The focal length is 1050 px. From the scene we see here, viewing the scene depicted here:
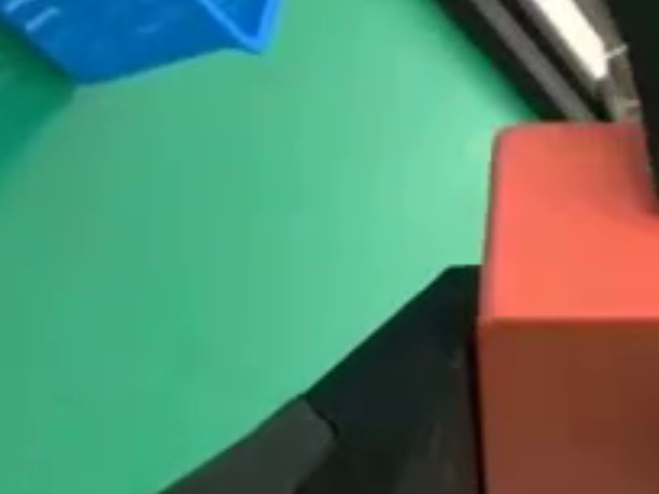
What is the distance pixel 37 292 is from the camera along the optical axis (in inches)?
10.35

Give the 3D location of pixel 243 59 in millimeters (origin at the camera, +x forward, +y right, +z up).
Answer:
(369, -29, 66)

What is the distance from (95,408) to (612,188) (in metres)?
0.189

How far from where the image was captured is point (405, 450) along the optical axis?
6.9 cm

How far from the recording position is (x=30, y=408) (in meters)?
0.249

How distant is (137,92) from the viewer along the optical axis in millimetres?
319

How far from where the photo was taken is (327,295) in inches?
13.90

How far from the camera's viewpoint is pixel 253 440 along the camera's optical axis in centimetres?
7.2

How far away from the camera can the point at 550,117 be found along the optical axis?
563 millimetres

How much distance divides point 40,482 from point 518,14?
400mm

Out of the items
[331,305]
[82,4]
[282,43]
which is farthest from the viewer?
[282,43]

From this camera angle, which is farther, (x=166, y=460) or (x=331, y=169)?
(x=331, y=169)

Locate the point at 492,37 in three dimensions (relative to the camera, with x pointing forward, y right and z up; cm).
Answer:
(53.6, 8.6, 11.0)

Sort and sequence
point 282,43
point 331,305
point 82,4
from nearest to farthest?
1. point 82,4
2. point 331,305
3. point 282,43

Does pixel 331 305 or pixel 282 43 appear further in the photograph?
pixel 282 43

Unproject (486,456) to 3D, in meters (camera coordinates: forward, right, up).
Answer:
(0.091, 0.014, -0.018)

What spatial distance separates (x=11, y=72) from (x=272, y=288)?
100 millimetres

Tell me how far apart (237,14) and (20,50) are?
60mm

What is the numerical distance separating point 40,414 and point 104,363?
0.078 ft

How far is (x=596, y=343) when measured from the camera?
0.084 m

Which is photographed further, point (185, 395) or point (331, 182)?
point (331, 182)

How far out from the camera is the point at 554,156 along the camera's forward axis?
0.105 meters
